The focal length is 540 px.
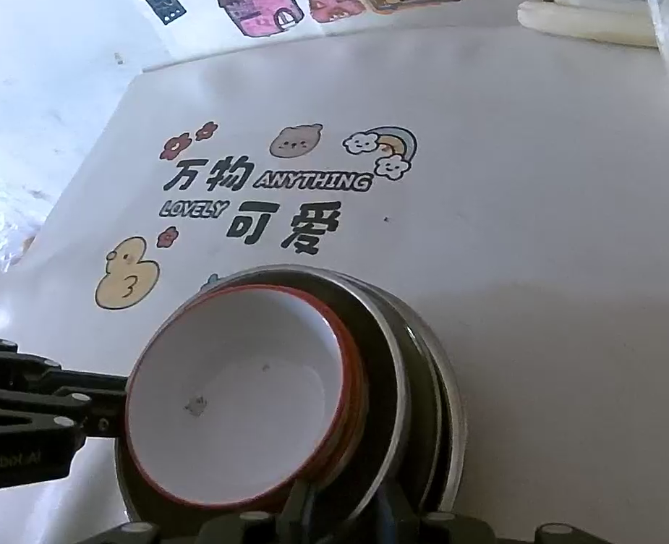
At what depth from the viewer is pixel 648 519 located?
0.164 metres

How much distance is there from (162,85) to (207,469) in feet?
1.528

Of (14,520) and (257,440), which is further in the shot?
(14,520)

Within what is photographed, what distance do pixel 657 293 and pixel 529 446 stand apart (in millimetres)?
94

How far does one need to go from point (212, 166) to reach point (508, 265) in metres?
0.243

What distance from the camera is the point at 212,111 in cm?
44.8

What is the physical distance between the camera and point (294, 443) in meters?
0.159

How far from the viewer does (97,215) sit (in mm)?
440

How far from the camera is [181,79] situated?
509 mm

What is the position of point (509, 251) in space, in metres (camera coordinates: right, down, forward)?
(0.087, -0.012, 0.259)

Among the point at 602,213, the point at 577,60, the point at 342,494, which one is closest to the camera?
the point at 342,494

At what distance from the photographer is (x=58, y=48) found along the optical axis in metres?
0.571

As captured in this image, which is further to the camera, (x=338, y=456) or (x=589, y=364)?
(x=589, y=364)

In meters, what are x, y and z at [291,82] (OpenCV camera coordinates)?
(-0.036, -0.157, 0.422)

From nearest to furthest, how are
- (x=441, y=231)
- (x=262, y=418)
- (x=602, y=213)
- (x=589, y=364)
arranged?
(x=262, y=418), (x=589, y=364), (x=602, y=213), (x=441, y=231)

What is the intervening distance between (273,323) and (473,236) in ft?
0.436

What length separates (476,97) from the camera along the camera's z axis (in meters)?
0.330

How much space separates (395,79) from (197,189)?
16.6 cm

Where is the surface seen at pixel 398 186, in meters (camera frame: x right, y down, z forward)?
(0.037, -0.051, 0.312)

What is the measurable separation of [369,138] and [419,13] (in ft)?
0.449

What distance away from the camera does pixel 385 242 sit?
0.293m

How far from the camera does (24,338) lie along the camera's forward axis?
1.289 ft

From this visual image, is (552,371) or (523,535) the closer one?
(523,535)
